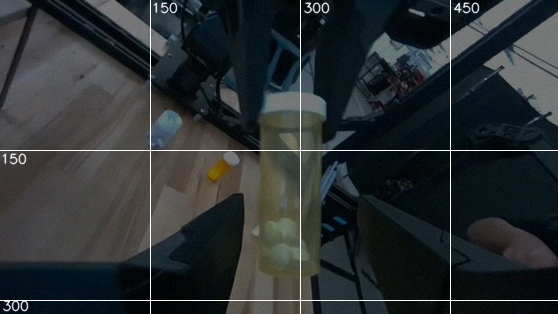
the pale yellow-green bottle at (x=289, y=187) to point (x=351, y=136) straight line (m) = 0.562
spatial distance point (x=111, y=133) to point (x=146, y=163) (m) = 0.067
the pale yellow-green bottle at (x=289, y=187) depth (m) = 0.099
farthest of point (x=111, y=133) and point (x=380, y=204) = point (x=111, y=133)
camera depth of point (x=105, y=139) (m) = 0.400
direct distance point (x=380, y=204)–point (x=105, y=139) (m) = 0.419
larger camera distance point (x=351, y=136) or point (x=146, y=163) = point (x=351, y=136)
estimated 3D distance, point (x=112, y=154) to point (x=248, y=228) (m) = 0.243
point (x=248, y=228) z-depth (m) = 0.497
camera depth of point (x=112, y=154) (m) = 0.394
